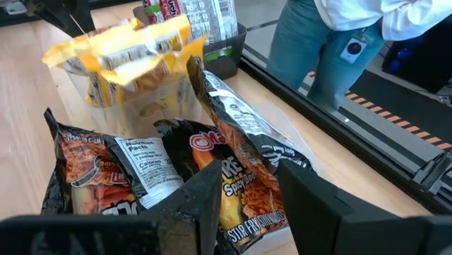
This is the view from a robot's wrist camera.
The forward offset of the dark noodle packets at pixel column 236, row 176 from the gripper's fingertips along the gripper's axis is 7.4 cm.
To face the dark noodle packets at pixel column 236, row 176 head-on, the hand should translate 0.2 cm left and 5.1 cm down.
